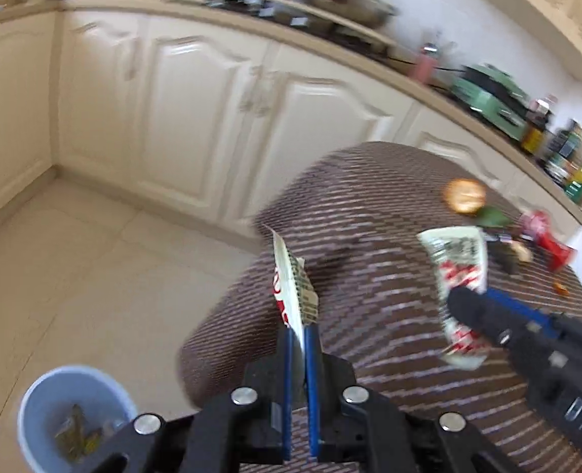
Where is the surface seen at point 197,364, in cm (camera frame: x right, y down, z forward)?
(-14.4, 19.5, 43.4)

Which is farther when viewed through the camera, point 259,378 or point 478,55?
point 478,55

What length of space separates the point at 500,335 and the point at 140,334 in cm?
89.9

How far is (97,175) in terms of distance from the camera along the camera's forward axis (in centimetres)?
106.2

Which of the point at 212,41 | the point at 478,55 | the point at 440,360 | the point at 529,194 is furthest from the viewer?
the point at 478,55

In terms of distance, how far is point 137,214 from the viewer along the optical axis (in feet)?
3.697

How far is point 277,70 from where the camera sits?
0.749 m

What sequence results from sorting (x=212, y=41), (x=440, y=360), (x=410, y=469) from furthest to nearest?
(x=212, y=41)
(x=440, y=360)
(x=410, y=469)

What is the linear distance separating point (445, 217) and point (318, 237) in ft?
0.520

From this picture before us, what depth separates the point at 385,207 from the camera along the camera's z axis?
0.915ft

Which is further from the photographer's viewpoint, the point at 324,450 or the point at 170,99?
the point at 170,99

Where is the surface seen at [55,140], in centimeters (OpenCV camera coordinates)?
(-96.9, -41.6, 97.1)

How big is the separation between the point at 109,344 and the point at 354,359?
794 mm

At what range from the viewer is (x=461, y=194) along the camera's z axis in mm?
346

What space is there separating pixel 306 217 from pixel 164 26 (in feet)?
2.629

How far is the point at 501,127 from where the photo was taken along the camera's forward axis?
2.639 ft

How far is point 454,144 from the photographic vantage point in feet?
2.535

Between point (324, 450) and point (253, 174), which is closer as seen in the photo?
point (324, 450)

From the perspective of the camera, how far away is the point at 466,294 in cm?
12.4

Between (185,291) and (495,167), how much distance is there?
3.440ft

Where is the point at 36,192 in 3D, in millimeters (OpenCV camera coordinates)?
(-1075, -208, 986)

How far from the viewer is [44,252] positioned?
0.837m

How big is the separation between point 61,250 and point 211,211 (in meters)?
0.573
